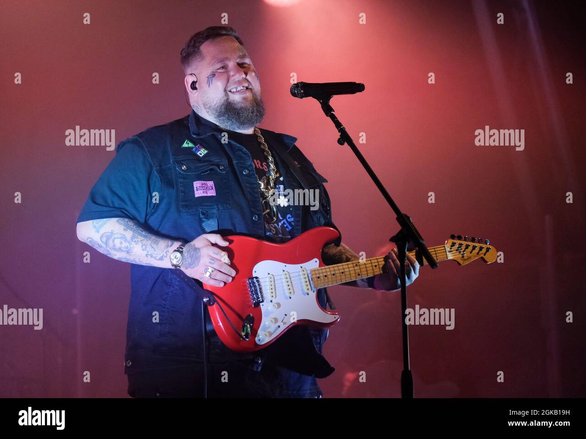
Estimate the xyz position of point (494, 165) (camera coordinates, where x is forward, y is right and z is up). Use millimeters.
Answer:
(3261, 1194, 322)

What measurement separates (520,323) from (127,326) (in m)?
2.18

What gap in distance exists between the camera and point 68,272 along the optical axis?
9.18 ft

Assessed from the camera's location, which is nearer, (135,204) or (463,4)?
(135,204)

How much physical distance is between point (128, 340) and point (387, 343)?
1.43 metres

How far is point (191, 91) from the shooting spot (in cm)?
287

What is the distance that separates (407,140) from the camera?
321 cm

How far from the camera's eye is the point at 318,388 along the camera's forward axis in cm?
273

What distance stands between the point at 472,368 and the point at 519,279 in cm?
58

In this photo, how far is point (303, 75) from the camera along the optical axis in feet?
10.2

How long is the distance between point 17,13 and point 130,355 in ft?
6.14

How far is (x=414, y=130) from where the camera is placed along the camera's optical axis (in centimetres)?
322

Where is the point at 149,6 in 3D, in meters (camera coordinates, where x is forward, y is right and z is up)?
(2.97, -0.77, 1.15)

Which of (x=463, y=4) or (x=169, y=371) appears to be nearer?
(x=169, y=371)

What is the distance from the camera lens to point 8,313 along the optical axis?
9.10ft

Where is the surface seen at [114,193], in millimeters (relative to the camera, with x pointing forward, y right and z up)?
(2496, -807, 119)

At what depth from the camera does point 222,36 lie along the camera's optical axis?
2888mm

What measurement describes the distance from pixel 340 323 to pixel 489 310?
2.87 ft

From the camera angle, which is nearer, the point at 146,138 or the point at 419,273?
the point at 146,138

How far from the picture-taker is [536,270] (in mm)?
3214

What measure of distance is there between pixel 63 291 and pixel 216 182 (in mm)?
976
